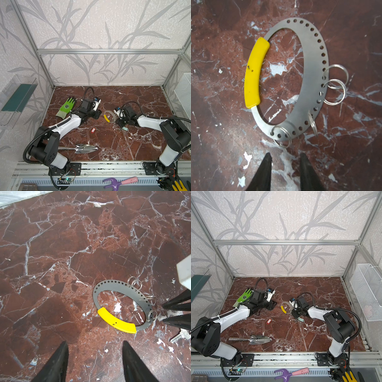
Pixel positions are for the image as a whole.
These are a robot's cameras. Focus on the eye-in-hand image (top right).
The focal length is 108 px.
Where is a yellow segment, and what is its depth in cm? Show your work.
Position in the image: (253, 73)
Endpoints: (249, 108), (261, 37)
Apparent span = √((261 − 249)² + (108 − 37)²) = 72 px
Real span ≈ 8.2 cm
Distance from the camera = focal length × real span ÷ apparent span = 108 × 8.2 ÷ 72 = 12.3 cm
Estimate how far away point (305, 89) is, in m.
0.117
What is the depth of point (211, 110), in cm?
13.7
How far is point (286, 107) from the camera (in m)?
0.120
